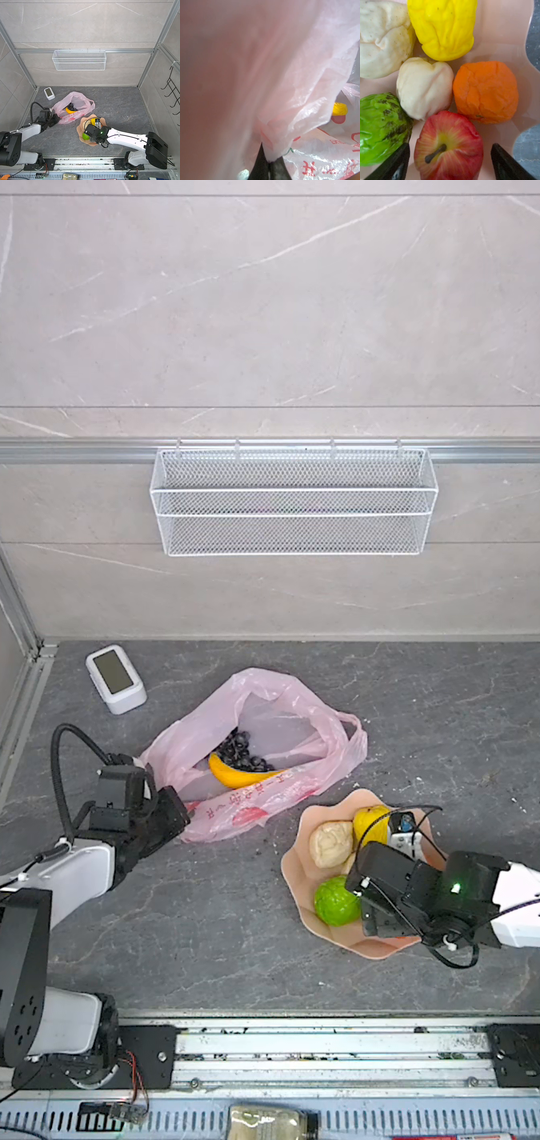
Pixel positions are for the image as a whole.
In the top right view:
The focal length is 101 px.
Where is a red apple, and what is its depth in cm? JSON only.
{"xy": [448, 140], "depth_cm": 8.2}
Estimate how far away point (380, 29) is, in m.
0.084
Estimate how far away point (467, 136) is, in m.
0.080
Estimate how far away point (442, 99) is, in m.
0.103
